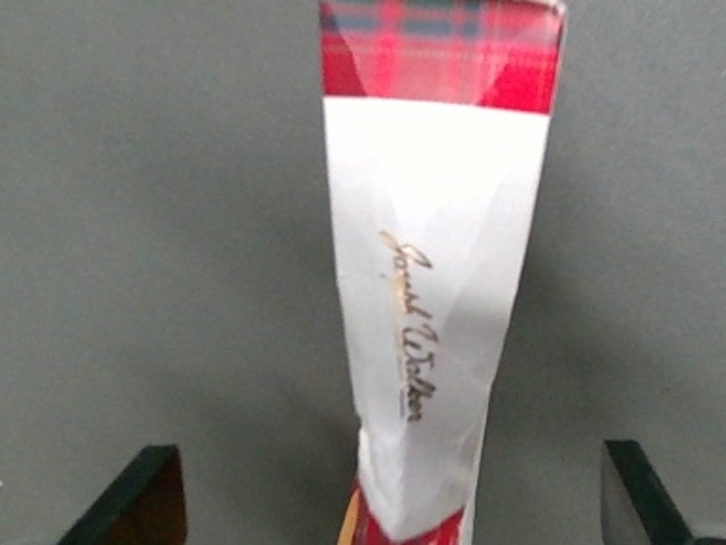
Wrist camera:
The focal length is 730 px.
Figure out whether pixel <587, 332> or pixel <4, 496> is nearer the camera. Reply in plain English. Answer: Looking at pixel <4, 496> and pixel <587, 332>, what sits nearer the lens is pixel <587, 332>.
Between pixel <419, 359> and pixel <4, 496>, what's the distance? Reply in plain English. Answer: The distance of pixel <419, 359> from pixel <4, 496> is about 234 mm.
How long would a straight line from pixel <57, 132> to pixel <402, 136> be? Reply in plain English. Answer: Pixel <402, 136> lies at a distance from pixel <57, 132> of about 175 mm.
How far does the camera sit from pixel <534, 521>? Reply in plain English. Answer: From the lens, pixel <534, 521> is about 253 mm away.
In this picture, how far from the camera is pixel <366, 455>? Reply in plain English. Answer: In this image, the depth of pixel <366, 455> is roughly 150 mm.
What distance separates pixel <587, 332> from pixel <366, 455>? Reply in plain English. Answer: The estimated distance from pixel <366, 455> to pixel <587, 332> is 110 mm.
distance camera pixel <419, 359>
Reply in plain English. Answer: Judging by eye, pixel <419, 359> is 134 mm from the camera.
